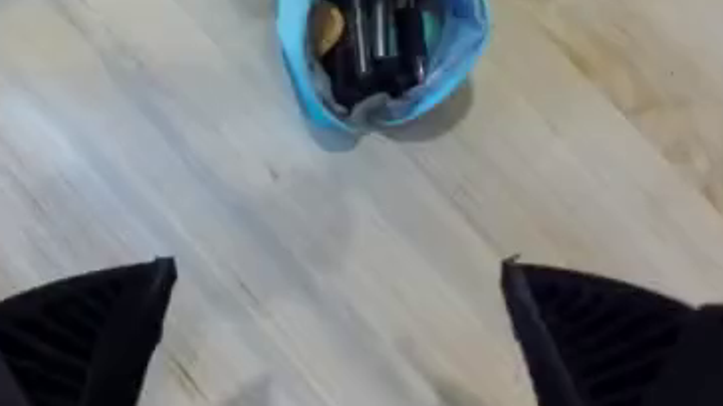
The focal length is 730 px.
Estimate how far from the lens pixel (172, 339) is. Answer in inches. -> 17.7 inches
Estimate how far from the lens pixel (176, 379) is. Answer in inches. -> 17.5 inches
Estimate how far from the lens pixel (488, 347) is. Answer in inches. -> 18.5 inches
Estimate how far from the lens pixel (164, 369) is. Answer in inches. -> 17.5 inches
Estimate how far from the lens pixel (249, 239) is. Answer in inches. -> 18.4 inches
Estimate how far from the lens pixel (283, 118) is. Answer in inches. -> 19.2 inches
